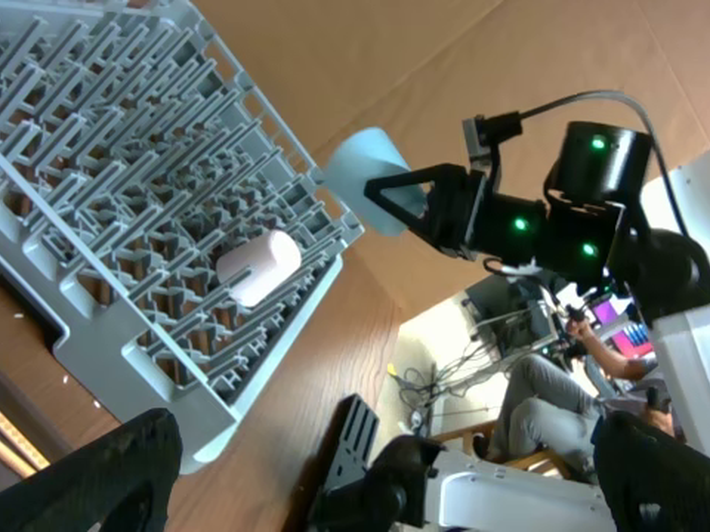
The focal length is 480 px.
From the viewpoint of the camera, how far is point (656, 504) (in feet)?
0.246

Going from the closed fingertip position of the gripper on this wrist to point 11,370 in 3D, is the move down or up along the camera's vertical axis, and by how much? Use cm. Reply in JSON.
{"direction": "down", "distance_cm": 4.9}

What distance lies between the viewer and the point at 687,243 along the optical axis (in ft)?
1.176

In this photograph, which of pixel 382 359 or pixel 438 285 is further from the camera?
pixel 438 285

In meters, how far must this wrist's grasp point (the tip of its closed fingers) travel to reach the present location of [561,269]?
0.354

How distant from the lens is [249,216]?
2.376ft

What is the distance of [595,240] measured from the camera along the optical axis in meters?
0.388

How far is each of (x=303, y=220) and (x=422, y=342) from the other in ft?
9.140

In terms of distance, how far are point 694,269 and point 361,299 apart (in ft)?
2.135

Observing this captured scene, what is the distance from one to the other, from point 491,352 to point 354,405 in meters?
3.118

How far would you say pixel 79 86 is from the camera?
2.000ft

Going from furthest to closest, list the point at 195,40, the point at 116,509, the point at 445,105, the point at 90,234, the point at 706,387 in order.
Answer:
the point at 445,105 → the point at 195,40 → the point at 90,234 → the point at 706,387 → the point at 116,509

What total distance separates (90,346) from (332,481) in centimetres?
31.6

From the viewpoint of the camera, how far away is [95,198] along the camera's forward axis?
1.754 feet

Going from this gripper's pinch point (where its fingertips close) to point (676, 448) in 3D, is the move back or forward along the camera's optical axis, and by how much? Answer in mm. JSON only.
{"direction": "back", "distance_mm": 24}

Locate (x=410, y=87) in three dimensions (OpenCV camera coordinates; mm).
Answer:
(103, -329, 880)

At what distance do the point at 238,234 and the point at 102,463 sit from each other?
25.48 inches

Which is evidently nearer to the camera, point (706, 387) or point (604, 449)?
point (604, 449)

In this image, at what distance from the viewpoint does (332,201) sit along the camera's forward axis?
86.3 centimetres

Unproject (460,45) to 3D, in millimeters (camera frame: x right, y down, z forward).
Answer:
(187, -390, 832)

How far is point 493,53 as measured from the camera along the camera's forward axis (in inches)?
32.40

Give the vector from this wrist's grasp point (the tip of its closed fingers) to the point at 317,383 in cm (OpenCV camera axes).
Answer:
(-5.9, 13.5, 60.3)

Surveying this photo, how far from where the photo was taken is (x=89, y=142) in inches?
21.26

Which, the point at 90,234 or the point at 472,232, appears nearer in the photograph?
the point at 472,232

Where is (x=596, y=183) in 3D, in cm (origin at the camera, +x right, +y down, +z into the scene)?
(19.7, -6.7, 37.5)

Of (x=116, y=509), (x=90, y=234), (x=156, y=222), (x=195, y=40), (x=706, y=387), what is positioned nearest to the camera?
(x=116, y=509)

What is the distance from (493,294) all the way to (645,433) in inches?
150.40
